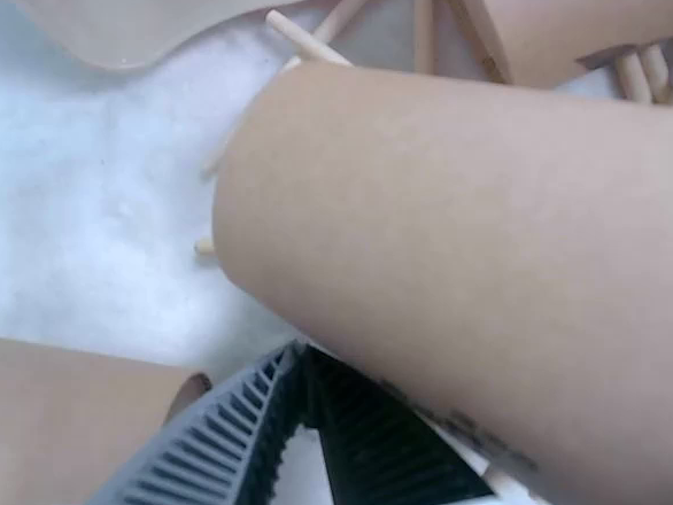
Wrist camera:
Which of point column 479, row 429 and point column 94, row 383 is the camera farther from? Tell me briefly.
It's point column 94, row 383.
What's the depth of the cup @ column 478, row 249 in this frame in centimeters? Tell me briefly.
About 7.5cm from the camera.
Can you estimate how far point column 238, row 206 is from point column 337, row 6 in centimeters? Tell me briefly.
About 6.9cm apart.
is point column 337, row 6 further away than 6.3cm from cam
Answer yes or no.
yes
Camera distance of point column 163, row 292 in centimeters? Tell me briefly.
Roughly 13.8cm from the viewpoint.
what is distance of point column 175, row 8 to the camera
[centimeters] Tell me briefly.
Close to 14.2cm.
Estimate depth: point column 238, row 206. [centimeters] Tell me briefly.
About 10.2cm.
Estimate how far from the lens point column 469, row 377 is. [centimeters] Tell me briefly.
Point column 469, row 377 sits about 7.7cm away.
